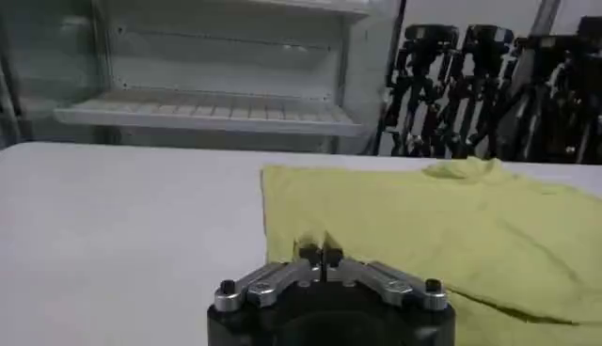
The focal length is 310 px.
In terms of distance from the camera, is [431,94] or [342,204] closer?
[342,204]

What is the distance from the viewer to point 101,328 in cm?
20.2

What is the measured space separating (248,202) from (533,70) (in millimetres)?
1393

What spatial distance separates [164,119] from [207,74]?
393mm

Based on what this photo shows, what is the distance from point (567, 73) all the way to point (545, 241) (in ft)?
4.064

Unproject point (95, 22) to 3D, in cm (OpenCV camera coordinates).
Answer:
(-72.5, -54.4, 108.1)

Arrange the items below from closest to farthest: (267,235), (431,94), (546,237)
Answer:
1. (267,235)
2. (546,237)
3. (431,94)

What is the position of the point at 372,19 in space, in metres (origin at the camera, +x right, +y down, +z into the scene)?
(0.218, -0.484, 0.948)

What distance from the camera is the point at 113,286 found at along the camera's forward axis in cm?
23.5

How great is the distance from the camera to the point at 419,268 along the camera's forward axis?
0.939 feet

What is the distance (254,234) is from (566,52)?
1461 millimetres

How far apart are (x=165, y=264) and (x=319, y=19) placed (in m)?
1.163

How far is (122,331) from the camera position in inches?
7.94

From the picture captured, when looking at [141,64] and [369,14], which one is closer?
[369,14]

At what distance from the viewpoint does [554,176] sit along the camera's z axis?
21.88 inches

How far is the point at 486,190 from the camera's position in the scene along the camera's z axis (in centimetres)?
46.5

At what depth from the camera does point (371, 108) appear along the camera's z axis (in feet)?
3.145

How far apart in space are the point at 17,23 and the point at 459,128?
141.0 cm

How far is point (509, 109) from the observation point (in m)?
1.340

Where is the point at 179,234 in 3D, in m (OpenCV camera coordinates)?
(-0.120, 0.056, 0.302)

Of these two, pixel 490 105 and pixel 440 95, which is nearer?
pixel 440 95

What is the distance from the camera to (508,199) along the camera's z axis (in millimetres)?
442

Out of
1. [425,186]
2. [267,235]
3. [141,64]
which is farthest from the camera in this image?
[141,64]
